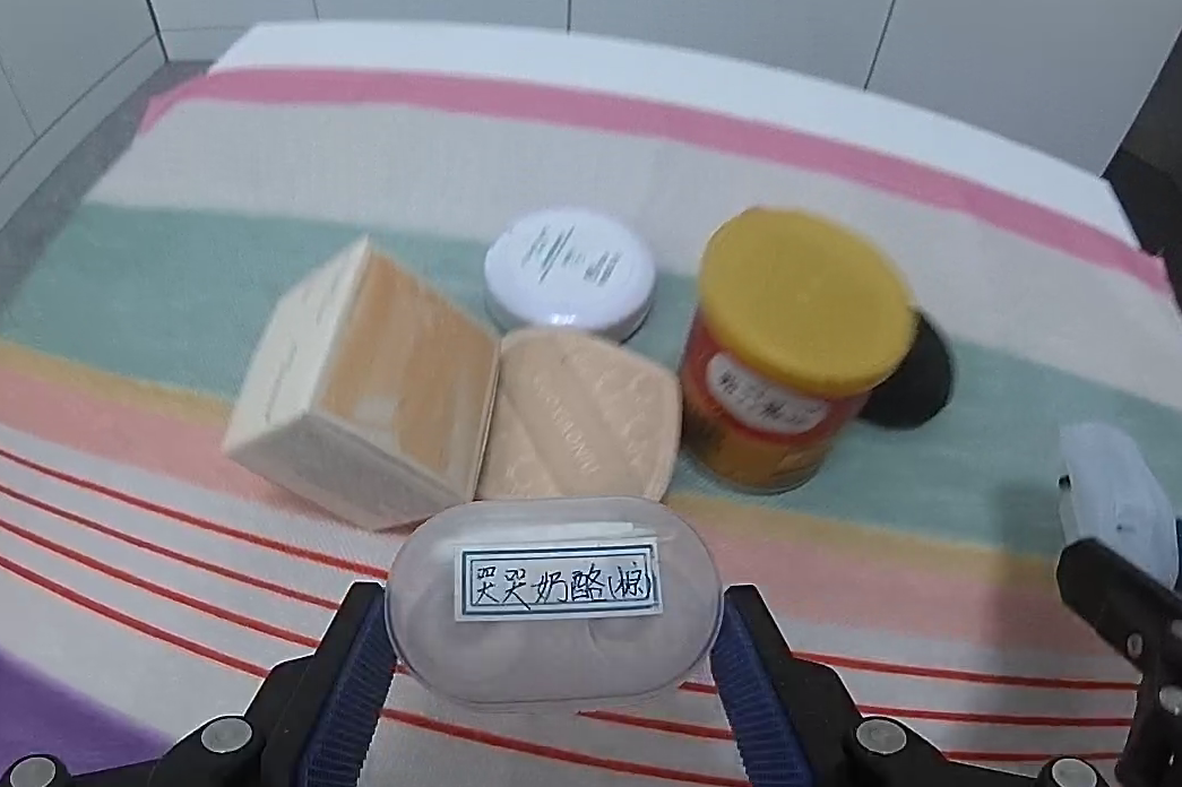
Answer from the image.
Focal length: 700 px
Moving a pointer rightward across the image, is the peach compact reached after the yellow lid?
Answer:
no
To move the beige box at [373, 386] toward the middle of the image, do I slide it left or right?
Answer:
right
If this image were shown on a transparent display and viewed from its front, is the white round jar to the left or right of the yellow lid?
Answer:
left
